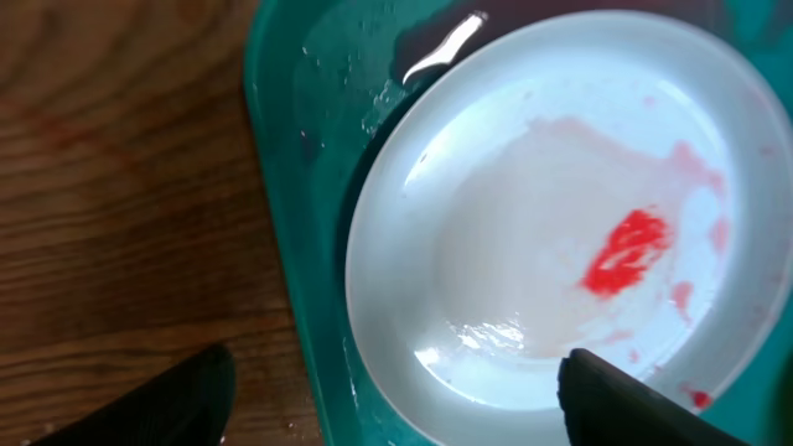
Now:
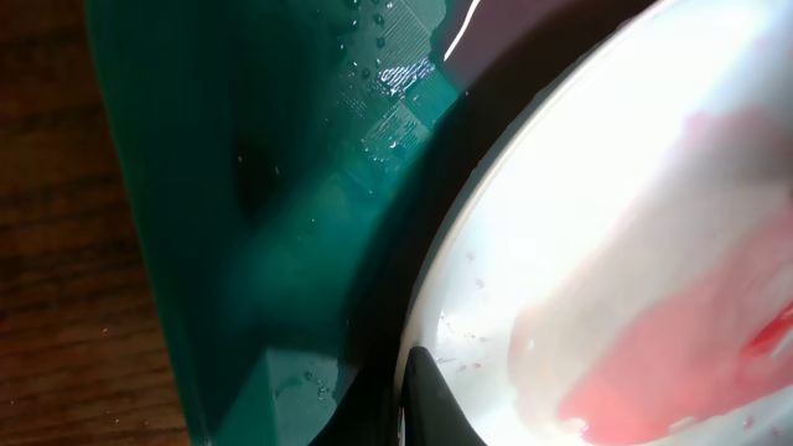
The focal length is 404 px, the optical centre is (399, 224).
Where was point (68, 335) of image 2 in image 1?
[224, 247]
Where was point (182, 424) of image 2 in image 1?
[281, 306]
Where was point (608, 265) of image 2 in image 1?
[526, 186]
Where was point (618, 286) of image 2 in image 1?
[538, 201]
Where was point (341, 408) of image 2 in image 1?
on the gripper
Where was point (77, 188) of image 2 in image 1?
[230, 165]
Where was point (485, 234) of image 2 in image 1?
[438, 170]
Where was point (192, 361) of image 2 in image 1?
[285, 262]
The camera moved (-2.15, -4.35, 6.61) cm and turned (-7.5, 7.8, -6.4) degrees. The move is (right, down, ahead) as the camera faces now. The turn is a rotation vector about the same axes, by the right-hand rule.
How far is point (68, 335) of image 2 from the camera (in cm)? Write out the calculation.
Same point in image 1: (224, 247)
Lens distortion: small
With the camera's turn undone = (224, 247) rotated by (7.5, -7.8, 6.4) degrees = (155, 169)
Disparity in y = 169 − 335 = -166 px
Pixels from centre = 169 − 224 = -55 px
Depth = (focal length × move down − pixels from centre × move ahead) / disparity = (404 × (-4.35) − (-55) × 6.61) / (-166) = (-1757.4 − (-363.55)) / (-166) = -1393.85 / (-166) = 8.4 cm
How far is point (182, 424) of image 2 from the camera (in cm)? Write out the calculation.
Same point in image 1: (281, 306)
Lens distortion: small
With the camera's turn undone = (281, 306) rotated by (7.5, -7.8, 6.4) degrees = (215, 238)
Disparity in y = 238 − 424 = -186 px
Pixels from centre = 238 − 224 = 14 px
Depth = (focal length × move down − pixels from centre × move ahead) / disparity = (404 × (-4.35) − 14 × 6.61) / (-186) = (-1757.4 − 92.54) / (-186) = -1849.94 / (-186) = 9.9 cm
